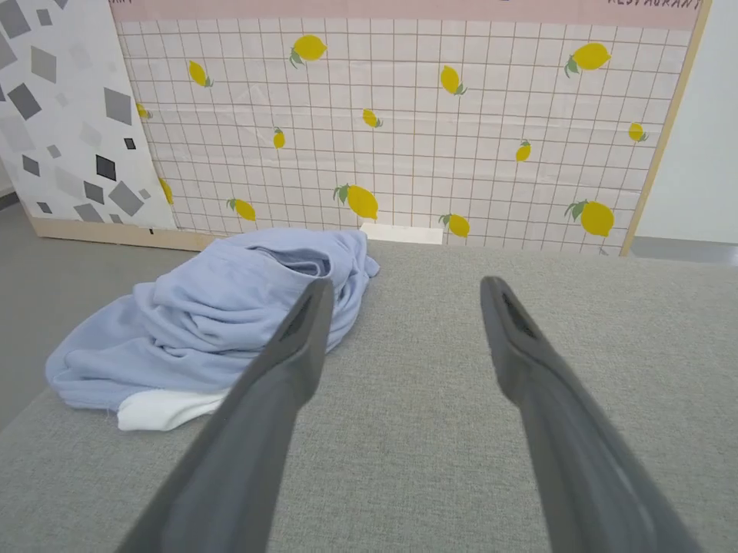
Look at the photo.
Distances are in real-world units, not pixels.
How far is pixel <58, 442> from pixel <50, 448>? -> Around 0.6 centimetres
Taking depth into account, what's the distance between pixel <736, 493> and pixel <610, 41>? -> Around 81.8 centimetres
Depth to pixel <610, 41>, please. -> Around 68.9 centimetres
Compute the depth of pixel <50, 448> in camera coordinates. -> Around 26.2 centimetres
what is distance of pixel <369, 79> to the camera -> Around 82.2 centimetres
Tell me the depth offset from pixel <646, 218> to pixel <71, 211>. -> Around 18.5 centimetres
